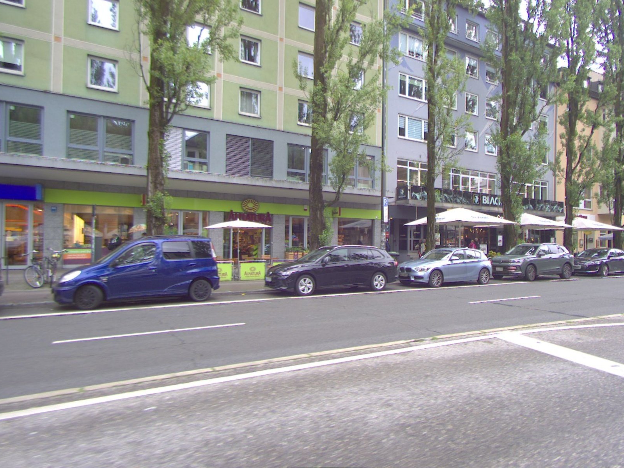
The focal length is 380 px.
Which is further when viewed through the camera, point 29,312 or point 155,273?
point 155,273

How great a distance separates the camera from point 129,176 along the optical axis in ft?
60.1

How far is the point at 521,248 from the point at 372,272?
396 inches

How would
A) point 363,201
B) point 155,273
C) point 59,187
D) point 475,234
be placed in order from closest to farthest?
point 155,273 → point 59,187 → point 363,201 → point 475,234

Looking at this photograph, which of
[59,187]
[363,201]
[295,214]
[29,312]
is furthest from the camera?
[363,201]

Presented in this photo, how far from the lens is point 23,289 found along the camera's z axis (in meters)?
11.5

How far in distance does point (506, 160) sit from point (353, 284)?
52.9ft

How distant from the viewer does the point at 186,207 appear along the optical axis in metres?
20.7

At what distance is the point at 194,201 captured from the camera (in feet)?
68.0

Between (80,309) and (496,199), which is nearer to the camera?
(80,309)

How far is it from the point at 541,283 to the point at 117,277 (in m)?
14.2

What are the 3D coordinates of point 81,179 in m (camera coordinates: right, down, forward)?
(-10.69, -2.45, 18.39)

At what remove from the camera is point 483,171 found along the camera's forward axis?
106ft

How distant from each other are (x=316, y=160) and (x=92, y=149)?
35.2 ft

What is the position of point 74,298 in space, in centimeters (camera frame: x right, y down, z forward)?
(-535, 140, 893)

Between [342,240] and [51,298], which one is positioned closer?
[51,298]

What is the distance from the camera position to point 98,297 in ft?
30.0

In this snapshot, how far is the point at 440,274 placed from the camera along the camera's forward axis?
13.9 m

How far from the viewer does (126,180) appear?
18911 millimetres

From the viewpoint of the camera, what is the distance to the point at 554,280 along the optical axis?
15.0m

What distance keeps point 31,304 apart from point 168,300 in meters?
3.06

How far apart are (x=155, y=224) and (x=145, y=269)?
5262mm

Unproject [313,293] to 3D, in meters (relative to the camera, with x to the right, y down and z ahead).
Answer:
(0.04, 1.67, 11.14)
